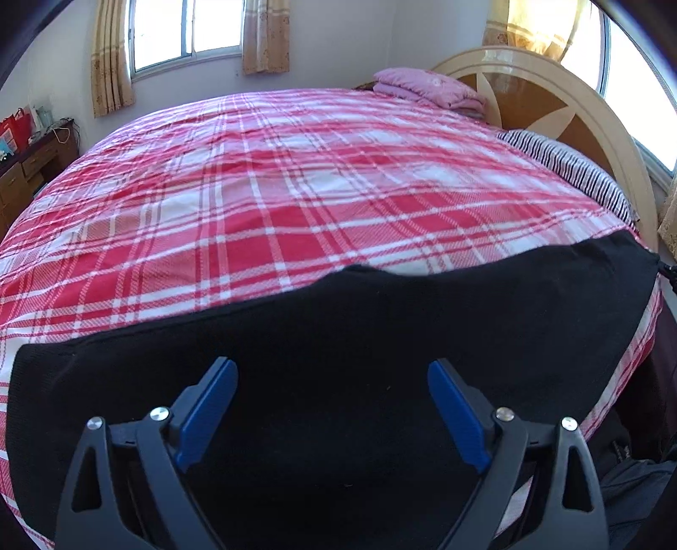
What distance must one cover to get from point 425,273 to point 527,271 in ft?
0.334

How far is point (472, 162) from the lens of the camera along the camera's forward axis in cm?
39.7

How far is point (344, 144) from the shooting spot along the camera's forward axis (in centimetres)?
36.6

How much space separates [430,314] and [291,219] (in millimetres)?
138

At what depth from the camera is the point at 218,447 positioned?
0.093 metres

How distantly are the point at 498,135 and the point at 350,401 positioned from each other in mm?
1083

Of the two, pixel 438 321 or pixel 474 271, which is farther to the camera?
pixel 474 271

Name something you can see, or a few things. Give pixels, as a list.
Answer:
- wooden dresser (26, 169)
- round headboard (550, 97)

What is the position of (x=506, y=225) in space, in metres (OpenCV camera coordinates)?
(0.202, -0.072, 0.242)

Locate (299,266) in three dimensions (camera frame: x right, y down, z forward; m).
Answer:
(-0.021, -0.015, 0.176)

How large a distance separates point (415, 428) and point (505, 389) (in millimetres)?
68

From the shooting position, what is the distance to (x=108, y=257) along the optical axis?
0.540 ft

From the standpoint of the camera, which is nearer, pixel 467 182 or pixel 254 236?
pixel 254 236

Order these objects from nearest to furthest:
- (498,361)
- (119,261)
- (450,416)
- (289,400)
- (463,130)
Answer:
1. (450,416)
2. (289,400)
3. (498,361)
4. (119,261)
5. (463,130)

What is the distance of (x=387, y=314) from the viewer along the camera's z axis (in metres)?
0.138

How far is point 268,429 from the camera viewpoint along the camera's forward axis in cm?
10.1

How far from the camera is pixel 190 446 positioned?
0.061 metres

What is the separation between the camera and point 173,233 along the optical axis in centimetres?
19.1
